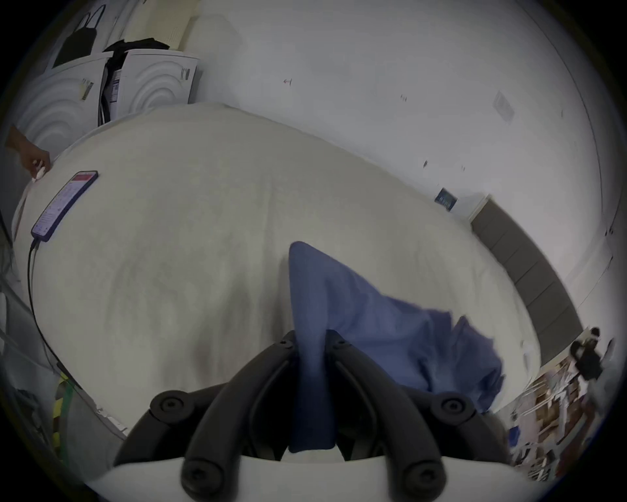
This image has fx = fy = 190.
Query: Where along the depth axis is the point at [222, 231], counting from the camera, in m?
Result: 0.200 metres
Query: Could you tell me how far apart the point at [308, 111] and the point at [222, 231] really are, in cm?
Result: 105.4 centimetres
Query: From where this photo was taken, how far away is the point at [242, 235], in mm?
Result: 208 millimetres
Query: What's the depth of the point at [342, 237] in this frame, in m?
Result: 0.284 metres
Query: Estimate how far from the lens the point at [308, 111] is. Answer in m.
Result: 0.885 metres
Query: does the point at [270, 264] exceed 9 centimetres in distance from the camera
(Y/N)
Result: Y
